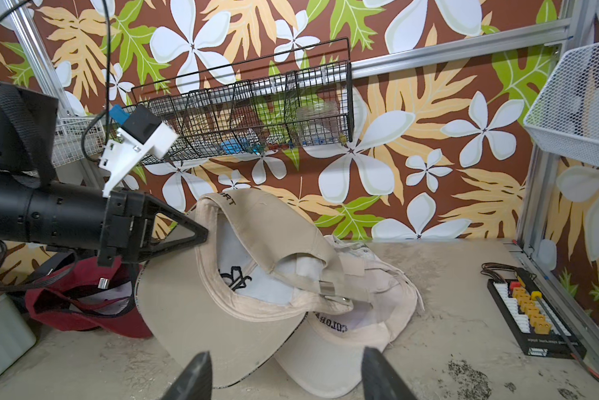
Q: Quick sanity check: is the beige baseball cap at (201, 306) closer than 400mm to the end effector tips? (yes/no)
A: yes
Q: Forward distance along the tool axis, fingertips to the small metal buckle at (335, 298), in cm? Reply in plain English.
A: Projected onto the approach axis, the distance from the fingertips to the small metal buckle at (335, 298) comes to 19.5cm.
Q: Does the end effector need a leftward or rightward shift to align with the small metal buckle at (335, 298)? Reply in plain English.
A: In this image, the small metal buckle at (335, 298) sits on the gripper's right.
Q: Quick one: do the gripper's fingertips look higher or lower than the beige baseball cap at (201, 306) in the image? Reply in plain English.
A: In the image, the gripper's fingertips appear lower than the beige baseball cap at (201, 306).
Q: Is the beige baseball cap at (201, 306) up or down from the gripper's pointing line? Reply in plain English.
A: In the gripper's own frame, the vertical direction toward the beige baseball cap at (201, 306) is down.
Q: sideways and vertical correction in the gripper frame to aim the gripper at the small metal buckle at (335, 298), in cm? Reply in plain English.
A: The alignment correction needed for the small metal buckle at (335, 298) in the gripper's own frame is 6.0cm to the right and 15.2cm down.
